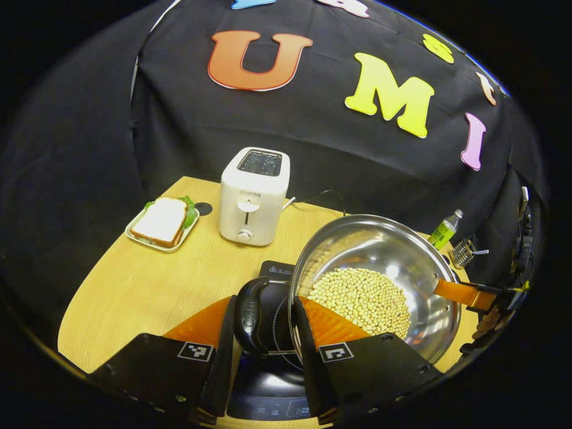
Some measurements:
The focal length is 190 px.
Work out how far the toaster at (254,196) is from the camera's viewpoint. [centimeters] 30.1 cm.
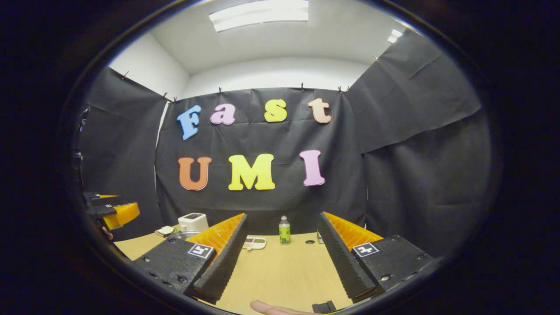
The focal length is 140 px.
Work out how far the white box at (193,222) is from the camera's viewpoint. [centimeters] 62.7 cm.
